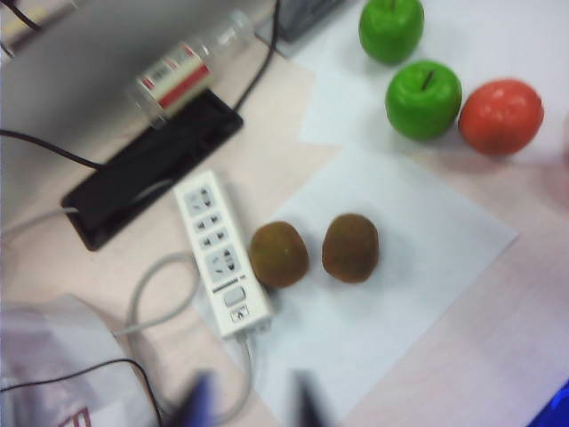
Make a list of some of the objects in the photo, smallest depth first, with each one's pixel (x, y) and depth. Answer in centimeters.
1. red apple: [501, 116], 39.0 cm
2. brown kiwi: [351, 243], 39.4 cm
3. brown kiwi: [278, 255], 40.5 cm
4. white power strip: [238, 302], 41.3 cm
5. green apple: [423, 99], 42.0 cm
6. white plastic bag: [62, 336], 42.2 cm
7. white paper sheet: [436, 242], 42.6 cm
8. green apple: [389, 30], 47.9 cm
9. white paper sheet: [484, 41], 51.7 cm
10. clear plastic bottle: [189, 68], 54.5 cm
11. black power adapter: [134, 178], 54.6 cm

